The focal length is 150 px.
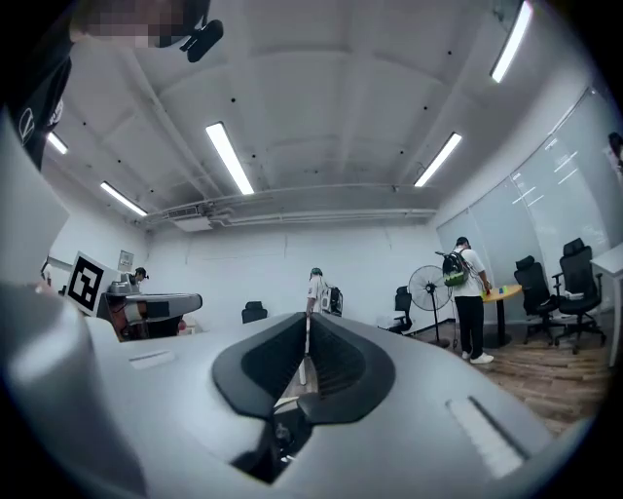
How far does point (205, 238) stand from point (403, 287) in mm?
4852

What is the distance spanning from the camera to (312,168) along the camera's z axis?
3066 mm

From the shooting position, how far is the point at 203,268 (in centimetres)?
310.2

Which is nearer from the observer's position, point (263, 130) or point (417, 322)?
point (263, 130)

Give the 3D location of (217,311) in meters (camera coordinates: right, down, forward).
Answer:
(-2.037, 1.473, 2.765)

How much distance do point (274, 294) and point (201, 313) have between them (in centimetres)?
185.1

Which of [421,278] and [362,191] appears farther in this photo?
[362,191]

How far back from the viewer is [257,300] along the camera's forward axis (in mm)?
2873

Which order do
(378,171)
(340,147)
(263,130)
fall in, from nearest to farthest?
(263,130) → (340,147) → (378,171)

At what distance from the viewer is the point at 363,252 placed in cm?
324.3

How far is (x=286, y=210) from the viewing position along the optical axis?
140.66 inches

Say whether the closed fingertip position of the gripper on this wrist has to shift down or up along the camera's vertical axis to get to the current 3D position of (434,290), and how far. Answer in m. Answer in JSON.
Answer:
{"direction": "down", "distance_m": 0.779}

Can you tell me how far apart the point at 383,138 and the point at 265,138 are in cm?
227.8

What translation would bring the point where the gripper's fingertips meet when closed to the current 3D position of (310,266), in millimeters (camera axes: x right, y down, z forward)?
(4, 421, 3028)

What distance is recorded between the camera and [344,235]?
3394 millimetres

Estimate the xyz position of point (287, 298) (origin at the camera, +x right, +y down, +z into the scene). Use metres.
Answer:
(-0.462, 1.112, 2.895)

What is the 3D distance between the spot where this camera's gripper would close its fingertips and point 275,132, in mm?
2961

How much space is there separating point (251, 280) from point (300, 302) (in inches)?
45.47

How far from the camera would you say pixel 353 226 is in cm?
348.2

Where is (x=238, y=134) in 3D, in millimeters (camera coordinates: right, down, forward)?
(-1258, -1927, 2059)

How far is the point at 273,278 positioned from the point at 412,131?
4193mm

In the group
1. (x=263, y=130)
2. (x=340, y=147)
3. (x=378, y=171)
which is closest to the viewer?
(x=263, y=130)

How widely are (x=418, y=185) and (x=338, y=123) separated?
187.6 cm

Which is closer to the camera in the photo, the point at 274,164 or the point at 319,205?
the point at 274,164

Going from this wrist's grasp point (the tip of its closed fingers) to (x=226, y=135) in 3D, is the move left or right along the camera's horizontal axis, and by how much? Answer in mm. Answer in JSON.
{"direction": "left", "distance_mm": 925}

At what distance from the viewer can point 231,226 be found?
3.490 metres

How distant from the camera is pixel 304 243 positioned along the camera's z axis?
3327mm
